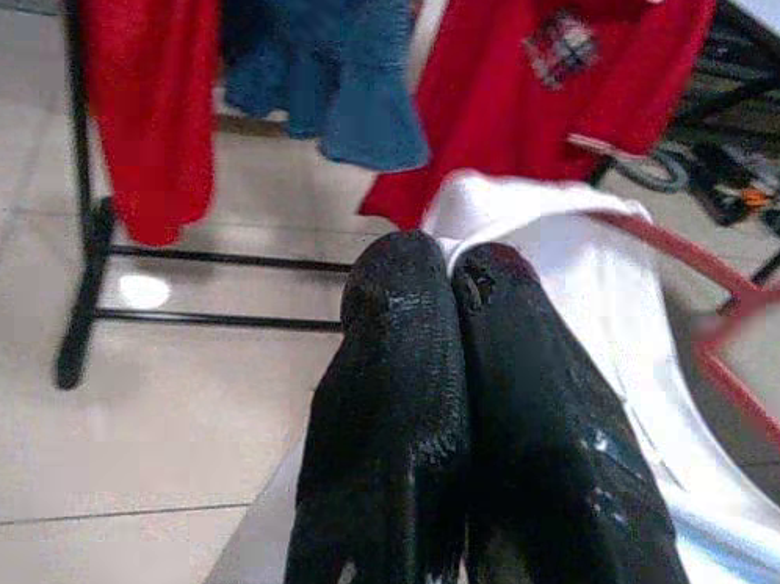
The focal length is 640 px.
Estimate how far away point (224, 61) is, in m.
0.794
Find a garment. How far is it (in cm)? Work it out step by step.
Position in the image: (569, 43)
Edge pixels: (443, 21), (690, 71)
Span in the image = √((690 − 443)² + (71 − 21)²) = 252 px
Actual span ≈ 31.1 cm
Depth = focal length × actual span ÷ span in the image = 640 × 31.1 ÷ 252 = 79.0 cm
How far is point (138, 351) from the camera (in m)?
0.946
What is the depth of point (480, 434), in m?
0.064
